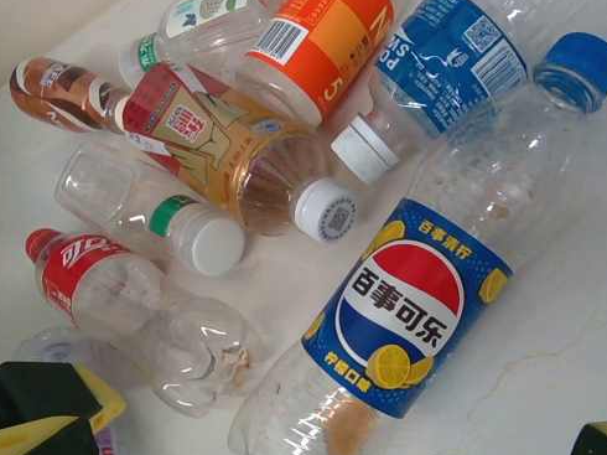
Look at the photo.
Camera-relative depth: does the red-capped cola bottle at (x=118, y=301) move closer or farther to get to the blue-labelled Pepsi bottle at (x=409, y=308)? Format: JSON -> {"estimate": "closer"}
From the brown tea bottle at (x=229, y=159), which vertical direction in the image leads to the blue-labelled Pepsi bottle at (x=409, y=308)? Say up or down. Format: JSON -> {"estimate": "down"}
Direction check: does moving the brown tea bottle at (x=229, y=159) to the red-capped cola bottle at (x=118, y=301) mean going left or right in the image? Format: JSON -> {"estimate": "left"}
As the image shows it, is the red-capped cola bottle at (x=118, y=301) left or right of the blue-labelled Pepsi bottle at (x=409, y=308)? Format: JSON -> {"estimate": "left"}
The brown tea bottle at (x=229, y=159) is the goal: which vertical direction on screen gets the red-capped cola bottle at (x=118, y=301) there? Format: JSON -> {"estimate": "up"}
